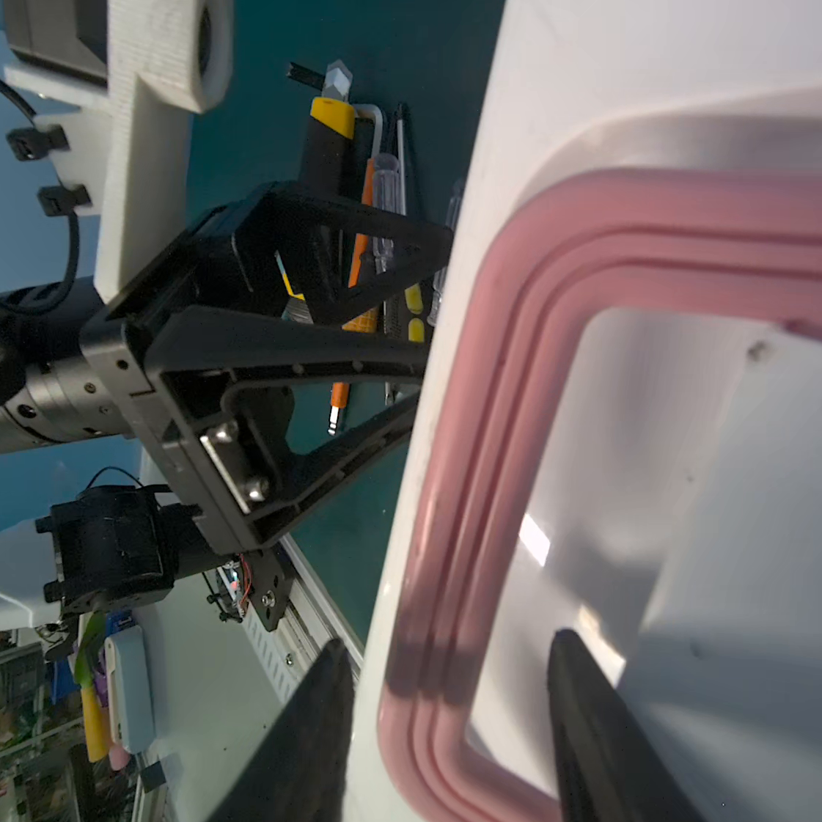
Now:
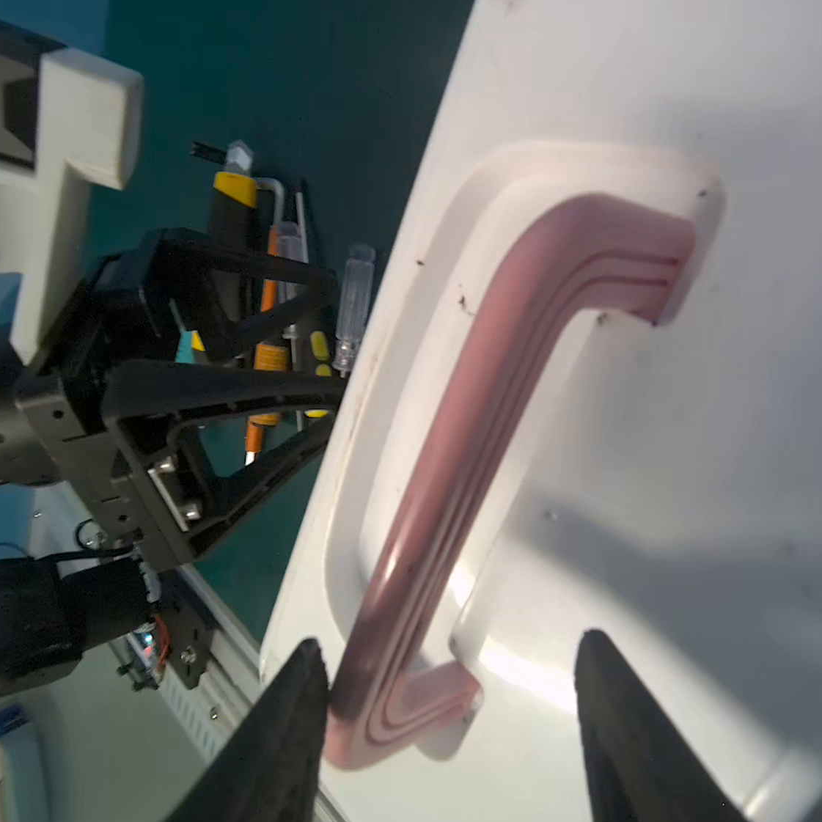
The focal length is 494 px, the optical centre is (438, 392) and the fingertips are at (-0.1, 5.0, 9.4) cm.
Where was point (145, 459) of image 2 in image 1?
[196, 423]
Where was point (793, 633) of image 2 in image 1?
out of view
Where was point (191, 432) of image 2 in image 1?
[253, 397]
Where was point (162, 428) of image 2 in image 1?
[218, 389]
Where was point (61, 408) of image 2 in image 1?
[125, 358]
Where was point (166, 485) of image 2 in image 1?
[222, 456]
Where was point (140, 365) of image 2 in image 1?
[198, 313]
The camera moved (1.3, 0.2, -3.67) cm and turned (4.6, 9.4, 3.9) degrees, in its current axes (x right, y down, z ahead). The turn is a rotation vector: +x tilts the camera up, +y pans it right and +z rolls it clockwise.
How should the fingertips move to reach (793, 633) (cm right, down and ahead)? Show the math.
Same point in image 1: out of view, so can't triangulate
Depth ~ 9.3 cm
Right of the camera ~ 6.7 cm
Down from the camera ~ 4.3 cm
From the fingertips = (right, down, depth) - fingertips = (6.7, 4.3, 9.3) - (-0.1, 5.0, 9.4) = (6.8, -0.7, -0.1) cm
Between the fingers? no
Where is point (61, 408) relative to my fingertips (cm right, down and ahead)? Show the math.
Same point in image 1: (125, 358)
Lens distortion: small
Corrected for the turn = (125, 358) rotated by (-4.6, -9.4, -3.9) degrees = (-3, 423)
Parallax in x = -3 - 61 = -64 px
Pixels from centre = -3 - 438 = -441 px
Depth = (focal length * move right - pixels from centre * move ahead) / parallax = (494 * 1.3 - (-441) * (-3.67)) / (-64) = (642.2 - 1618.47) / (-64) = -976.27 / (-64) = 15.3 cm
Right of the camera = (x - centre x) * depth / focal length = (61 - 438) * 15.3 / 494 = -11.7 cm
Down from the camera = (y - centre y) * depth / focal length = (408 - 392) * 15.3 / 494 = 0.5 cm
From the fingertips = (right, down, depth) - fingertips = (-11.7, 0.5, 15.3) - (-0.1, 5.0, 9.4) = (-11.6, -4.5, 5.9) cm
Between the fingers? no
